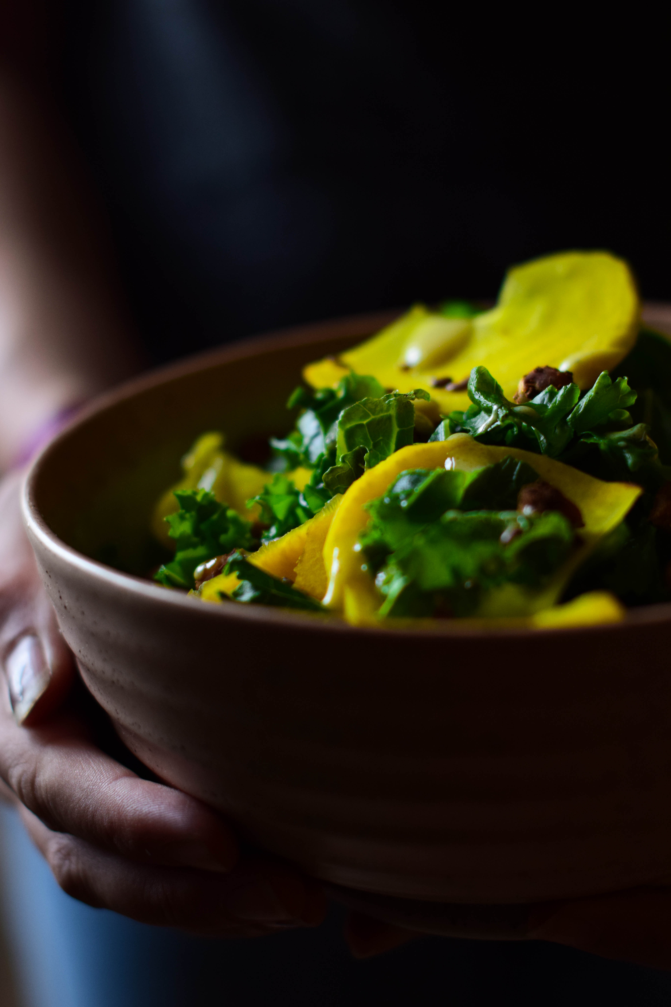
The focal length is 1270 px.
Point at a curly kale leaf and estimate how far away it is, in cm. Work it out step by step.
Pixel: (564, 428)
Edges: (454, 412), (655, 446)
Size in the image = sqrt((655 - 454)^2 + (446 - 412)^2) = 204 px
Actual size ≈ 4.1 cm
Distance = focal length * actual size / size in the image = 1270 * 4.1 / 204 = 25.5 cm
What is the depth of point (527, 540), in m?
0.224
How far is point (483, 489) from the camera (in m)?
0.241
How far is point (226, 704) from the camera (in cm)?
23.2
